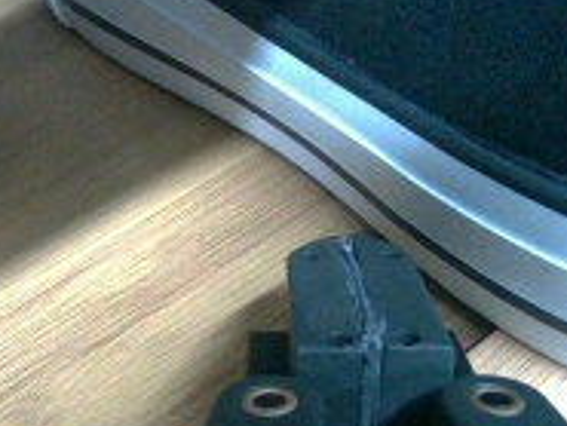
Which of the two, the point at 268,216 or the point at 16,403, is further from the camera?
point at 268,216
For the point at 357,163 and the point at 494,363, whose distance to the camera is larger?
point at 357,163
Depth to the white sole located at 491,234, please. Answer in inches.
4.2
What is the distance between the camera and the point at 124,424? Answer in inches.
4.2
Tell me how far it is between the point at 124,424 and the white sole located at 491,234. Answer in inches.
2.6
How far into the scene is the point at 510,206, counting from the camera? Answer in inches.
4.3
Where along the depth axis is the point at 90,292, counting from the camera? Answer in inches.
4.8
